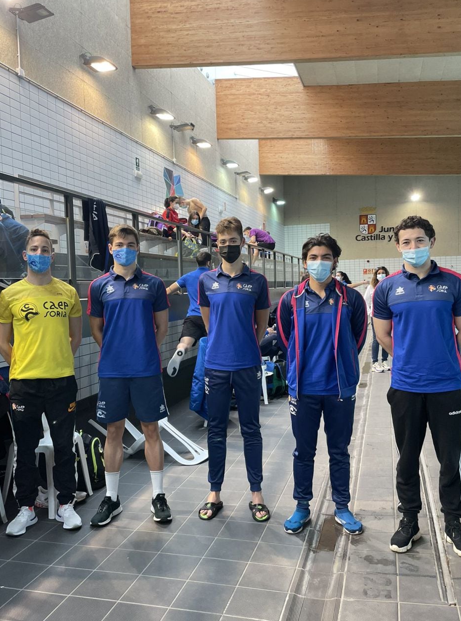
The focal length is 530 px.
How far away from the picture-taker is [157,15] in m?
8.86

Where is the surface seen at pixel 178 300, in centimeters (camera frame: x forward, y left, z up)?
(660, 64, 12)

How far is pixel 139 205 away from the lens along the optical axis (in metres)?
9.40

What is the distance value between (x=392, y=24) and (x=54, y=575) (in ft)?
26.4

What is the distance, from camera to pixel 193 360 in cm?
784

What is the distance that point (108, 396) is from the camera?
10.7ft

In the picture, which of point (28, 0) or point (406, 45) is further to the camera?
point (406, 45)

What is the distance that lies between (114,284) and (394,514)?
7.37 ft

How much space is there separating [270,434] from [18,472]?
8.74ft

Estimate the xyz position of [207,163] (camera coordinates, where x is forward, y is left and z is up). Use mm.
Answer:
(13267, 571, 3690)

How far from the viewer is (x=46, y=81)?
676 centimetres

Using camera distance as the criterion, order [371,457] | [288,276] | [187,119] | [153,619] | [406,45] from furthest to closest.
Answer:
[288,276] > [187,119] > [406,45] > [371,457] > [153,619]

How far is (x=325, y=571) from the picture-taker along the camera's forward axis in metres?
2.68

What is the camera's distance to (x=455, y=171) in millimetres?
16594

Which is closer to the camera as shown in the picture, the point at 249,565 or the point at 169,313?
the point at 249,565

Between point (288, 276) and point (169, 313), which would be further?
point (288, 276)

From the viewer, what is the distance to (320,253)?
119 inches

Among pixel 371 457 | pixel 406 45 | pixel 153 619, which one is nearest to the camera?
pixel 153 619

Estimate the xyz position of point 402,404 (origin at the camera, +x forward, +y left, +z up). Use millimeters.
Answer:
(2776, -906, -496)

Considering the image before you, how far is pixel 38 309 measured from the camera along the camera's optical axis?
3.14 metres

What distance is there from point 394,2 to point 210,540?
25.2 feet

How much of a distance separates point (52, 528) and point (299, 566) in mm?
1559

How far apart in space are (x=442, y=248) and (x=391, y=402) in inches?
814
